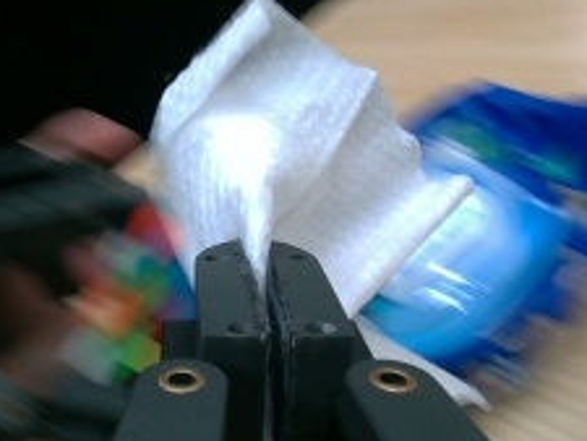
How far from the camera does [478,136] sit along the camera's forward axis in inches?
11.92

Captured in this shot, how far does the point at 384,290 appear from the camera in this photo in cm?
24.3

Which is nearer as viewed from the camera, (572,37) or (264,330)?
(264,330)

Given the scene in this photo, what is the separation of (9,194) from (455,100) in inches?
9.17

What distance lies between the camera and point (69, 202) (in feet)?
0.569

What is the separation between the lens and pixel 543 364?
0.726 feet

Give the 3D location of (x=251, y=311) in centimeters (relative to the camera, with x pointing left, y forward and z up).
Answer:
(0.6, 8.3, -1.3)

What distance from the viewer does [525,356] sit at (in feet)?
0.675

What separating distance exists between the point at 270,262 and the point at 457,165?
197 millimetres

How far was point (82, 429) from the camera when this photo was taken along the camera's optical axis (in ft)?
0.422

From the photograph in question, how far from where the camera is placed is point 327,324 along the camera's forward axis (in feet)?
0.258

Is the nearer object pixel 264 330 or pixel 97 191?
pixel 264 330

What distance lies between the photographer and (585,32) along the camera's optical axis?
0.386 metres

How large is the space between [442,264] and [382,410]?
18.5 centimetres

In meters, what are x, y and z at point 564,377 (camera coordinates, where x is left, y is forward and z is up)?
(-0.095, 0.215, -0.056)

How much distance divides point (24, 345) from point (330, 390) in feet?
0.444

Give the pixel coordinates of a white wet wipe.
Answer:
(280,150)

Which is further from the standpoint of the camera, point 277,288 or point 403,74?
point 403,74
